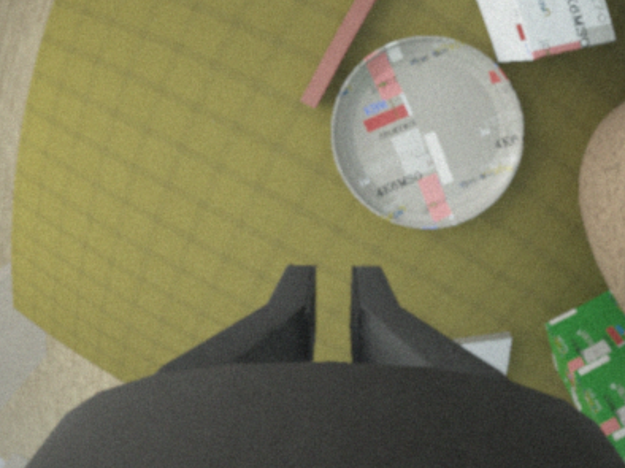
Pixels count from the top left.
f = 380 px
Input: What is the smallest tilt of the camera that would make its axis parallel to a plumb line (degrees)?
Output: about 25°
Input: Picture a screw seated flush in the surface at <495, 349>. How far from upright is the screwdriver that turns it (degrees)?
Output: about 1°
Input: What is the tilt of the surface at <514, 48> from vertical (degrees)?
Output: about 0°
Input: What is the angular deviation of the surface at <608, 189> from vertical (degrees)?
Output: about 9°
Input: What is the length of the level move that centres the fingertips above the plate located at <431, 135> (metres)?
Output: about 0.065 m
